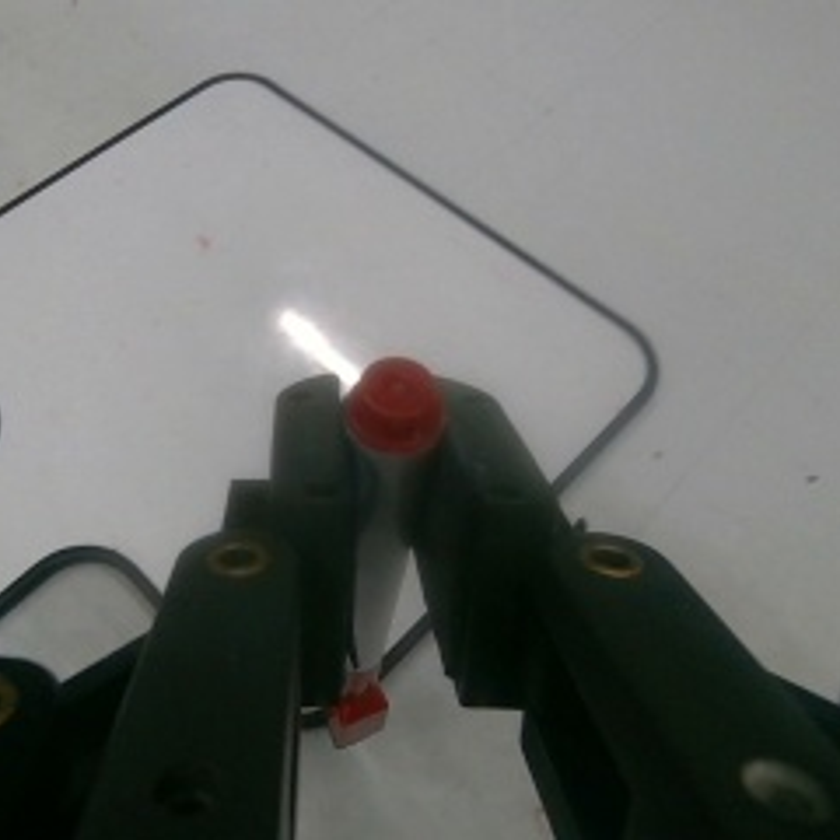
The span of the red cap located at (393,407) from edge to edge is 1.1 cm.
